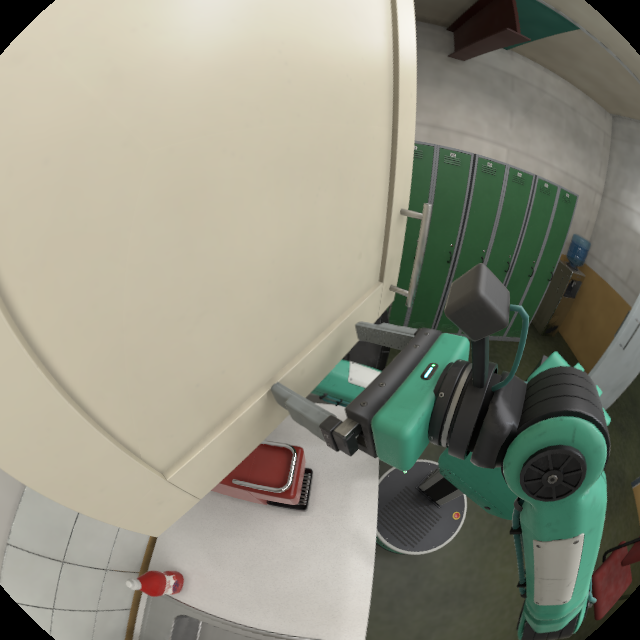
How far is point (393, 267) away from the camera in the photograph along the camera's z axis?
376mm

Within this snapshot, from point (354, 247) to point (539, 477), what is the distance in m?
0.260

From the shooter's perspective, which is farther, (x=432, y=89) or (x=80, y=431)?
(x=432, y=89)

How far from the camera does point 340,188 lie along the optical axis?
20.1cm

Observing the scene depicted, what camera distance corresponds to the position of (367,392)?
0.161 m

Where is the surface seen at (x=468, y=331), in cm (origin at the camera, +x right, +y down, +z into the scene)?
(6.7, 0.5, 10.0)

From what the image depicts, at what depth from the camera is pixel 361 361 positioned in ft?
2.834

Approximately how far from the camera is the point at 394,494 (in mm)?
1074

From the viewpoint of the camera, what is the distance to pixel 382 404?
0.148 m

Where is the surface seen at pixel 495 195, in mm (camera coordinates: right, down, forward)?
(1379, -978, 1457)

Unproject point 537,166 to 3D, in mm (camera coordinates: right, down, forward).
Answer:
(2182, -1540, 1485)

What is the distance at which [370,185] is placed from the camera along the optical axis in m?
0.241

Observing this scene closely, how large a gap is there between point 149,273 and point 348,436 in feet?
0.484

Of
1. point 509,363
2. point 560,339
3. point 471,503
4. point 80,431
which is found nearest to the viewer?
point 80,431

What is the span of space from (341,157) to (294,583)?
2.769 ft

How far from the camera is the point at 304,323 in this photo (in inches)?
9.43

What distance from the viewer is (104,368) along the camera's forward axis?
9.4 cm

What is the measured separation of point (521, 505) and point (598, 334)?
139.31 inches

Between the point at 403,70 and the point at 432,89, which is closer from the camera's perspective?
the point at 403,70

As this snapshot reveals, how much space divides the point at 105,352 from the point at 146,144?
0.330 ft

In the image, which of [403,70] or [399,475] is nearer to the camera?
[403,70]

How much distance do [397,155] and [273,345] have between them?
0.261 meters

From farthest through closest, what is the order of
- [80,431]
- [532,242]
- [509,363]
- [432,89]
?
[509,363] > [532,242] > [432,89] > [80,431]
